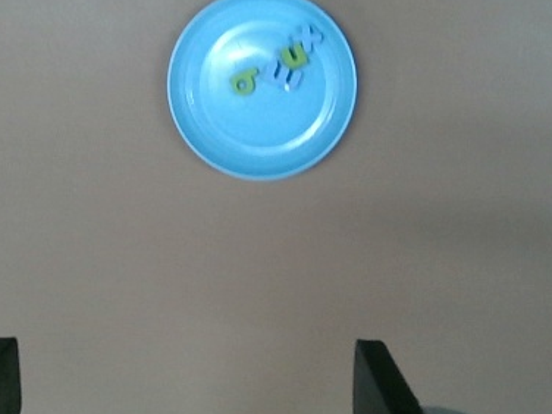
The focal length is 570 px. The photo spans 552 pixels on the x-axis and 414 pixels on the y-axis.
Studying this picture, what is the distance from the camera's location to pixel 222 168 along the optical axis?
0.617 meters

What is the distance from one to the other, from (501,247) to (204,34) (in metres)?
0.398

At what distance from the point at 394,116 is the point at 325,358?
0.294 m

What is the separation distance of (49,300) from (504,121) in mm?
565

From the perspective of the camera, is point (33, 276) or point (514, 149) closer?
point (514, 149)

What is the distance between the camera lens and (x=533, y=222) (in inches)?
25.42

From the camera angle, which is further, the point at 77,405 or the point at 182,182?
the point at 77,405

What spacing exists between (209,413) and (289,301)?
0.592ft

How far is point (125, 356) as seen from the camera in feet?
2.319

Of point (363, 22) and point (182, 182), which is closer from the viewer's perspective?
point (363, 22)

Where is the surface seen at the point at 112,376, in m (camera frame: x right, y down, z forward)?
(-0.206, 0.212, 0.715)

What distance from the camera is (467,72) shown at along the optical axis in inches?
23.84

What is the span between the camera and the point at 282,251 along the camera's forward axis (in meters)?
0.664

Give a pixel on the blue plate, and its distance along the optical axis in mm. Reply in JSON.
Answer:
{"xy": [254, 138], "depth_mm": 627}

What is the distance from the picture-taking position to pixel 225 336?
69.5 centimetres

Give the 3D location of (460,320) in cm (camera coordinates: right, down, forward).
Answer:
(20.6, 12.7, 67.7)

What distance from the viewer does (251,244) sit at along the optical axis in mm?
663

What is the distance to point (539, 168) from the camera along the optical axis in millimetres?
630
